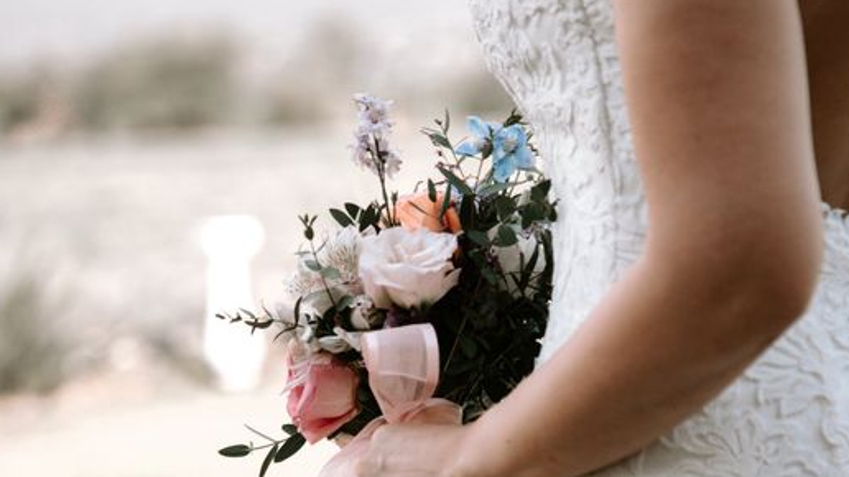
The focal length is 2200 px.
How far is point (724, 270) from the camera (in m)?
1.159
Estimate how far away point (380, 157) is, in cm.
150.3
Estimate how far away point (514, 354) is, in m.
1.450
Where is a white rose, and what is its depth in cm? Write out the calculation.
Pixel: (407, 267)
Endpoints: (359, 270), (459, 270)
Span in the image = 459 - 359 = 100 px
Actual span: about 6.4 cm
Distance from the camera = focal length * actual span / span in the image = 2200 * 6.4 / 100 = 140.8 cm
